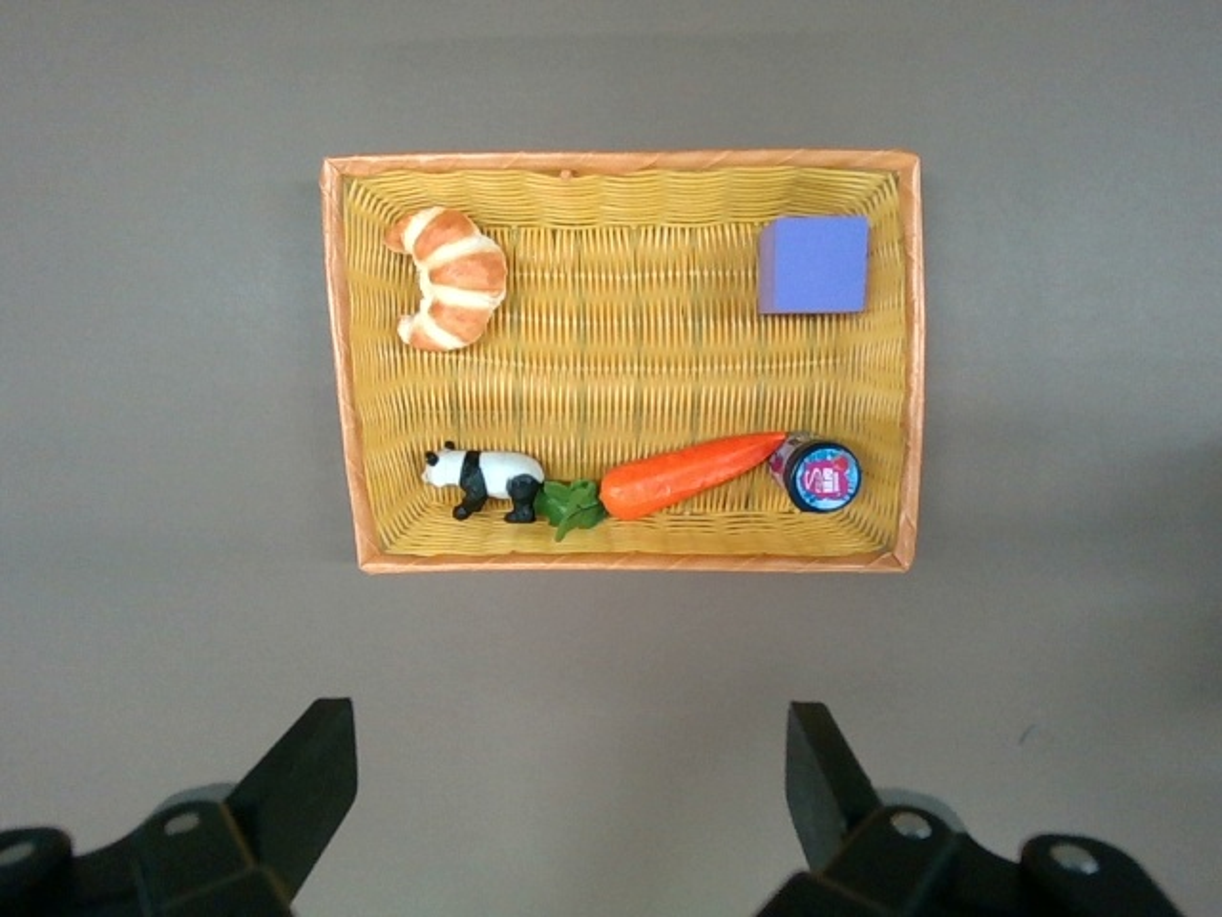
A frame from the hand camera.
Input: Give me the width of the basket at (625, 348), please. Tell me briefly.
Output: The true width of the basket at (625, 348) is 28 centimeters.
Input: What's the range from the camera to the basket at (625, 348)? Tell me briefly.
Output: The camera sees the basket at (625, 348) at a depth of 56 centimeters.
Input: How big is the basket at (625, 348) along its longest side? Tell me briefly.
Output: At its longest, the basket at (625, 348) measures roughly 40 centimeters.
